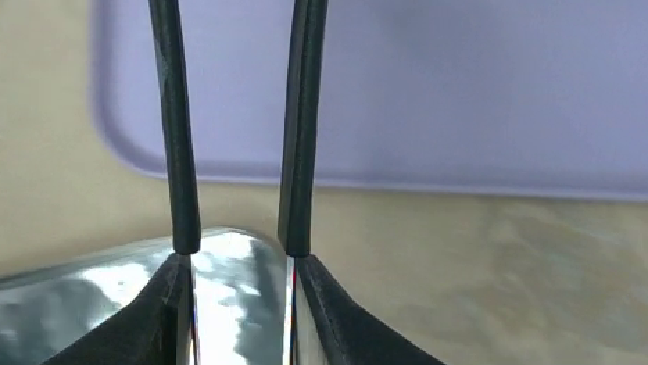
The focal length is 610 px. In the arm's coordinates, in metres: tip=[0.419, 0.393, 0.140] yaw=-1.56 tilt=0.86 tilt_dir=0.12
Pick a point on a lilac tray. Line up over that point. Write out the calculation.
Lilac tray: at (544, 72)
Going straight down, the gripper lands at: (281, 226)
Error right in the image ≈ 0.110 m
Error up in the image ≈ 0.066 m
Image right, in the arm's axes = (cos(yaw), sin(yaw)) = (cos(-1.56), sin(-1.56)) = (0.011, -1.000)
Image up, in the arm's axes = (-sin(yaw), cos(yaw)) = (1.000, 0.011)
Move = error right · image right + error up · image up = 0.110 · (0.011, -1.000) + 0.066 · (1.000, 0.011) = (0.067, -0.109) m
New position = tip + move = (0.419, 0.393) + (0.067, -0.109) = (0.486, 0.284) m
Length of the move = √(0.067² + (-0.109)²) = 0.128 m
Already lined up (within 0.02 m)? 0.128 ≥ 0.02, so no
